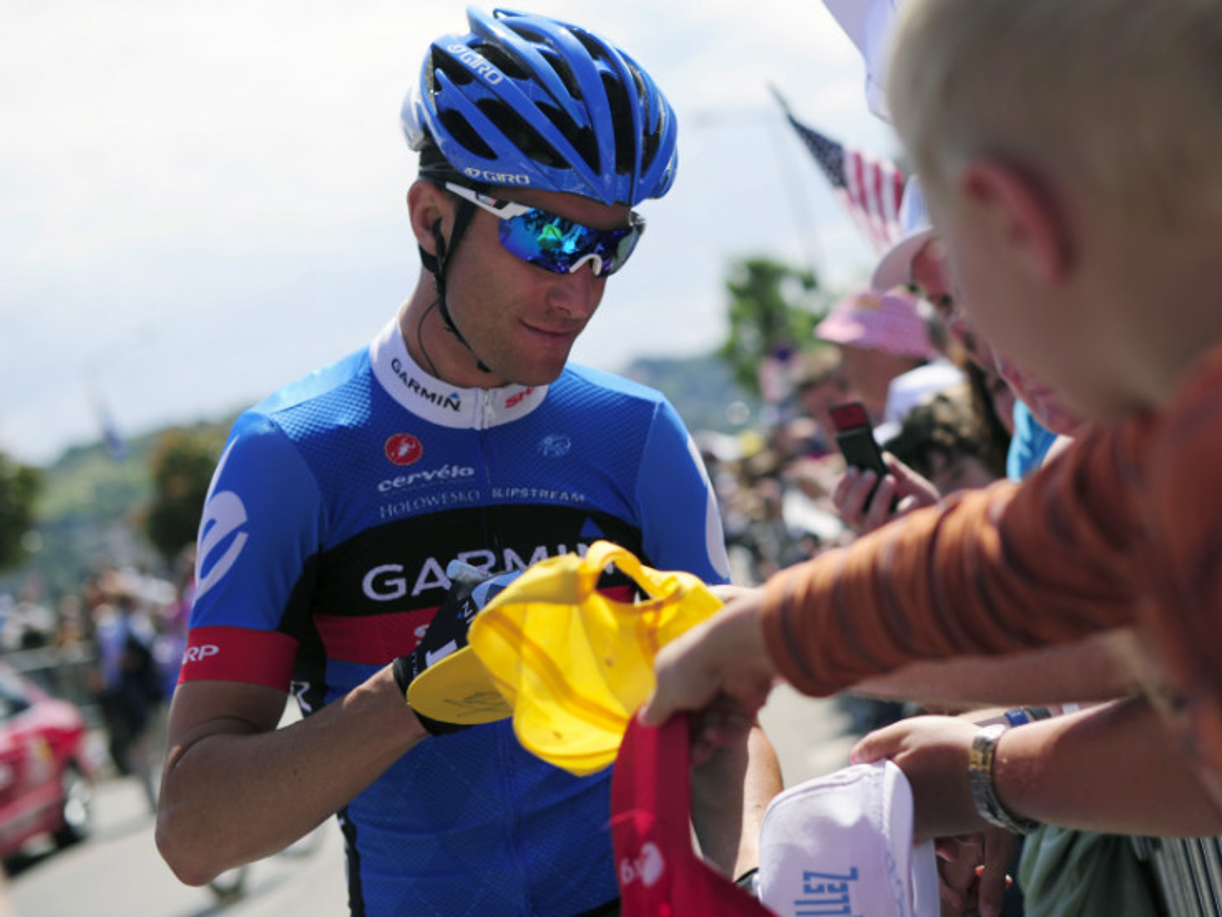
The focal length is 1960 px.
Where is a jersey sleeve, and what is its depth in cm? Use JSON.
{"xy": [251, 559], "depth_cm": 175.0}
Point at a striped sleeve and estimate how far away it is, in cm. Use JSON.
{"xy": [967, 577], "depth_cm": 121.6}
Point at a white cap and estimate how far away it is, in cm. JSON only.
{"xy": [905, 241], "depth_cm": 282.0}
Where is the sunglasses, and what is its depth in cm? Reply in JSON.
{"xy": [557, 236], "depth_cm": 188.3}
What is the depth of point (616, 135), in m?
1.90
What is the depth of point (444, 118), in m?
1.89
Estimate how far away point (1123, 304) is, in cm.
111.5
